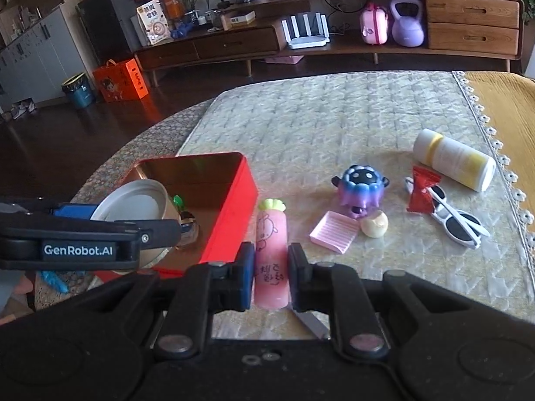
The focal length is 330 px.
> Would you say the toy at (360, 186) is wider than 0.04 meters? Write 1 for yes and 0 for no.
1
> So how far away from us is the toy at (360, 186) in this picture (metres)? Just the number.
0.34
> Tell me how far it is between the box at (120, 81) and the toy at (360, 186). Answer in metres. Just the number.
2.36
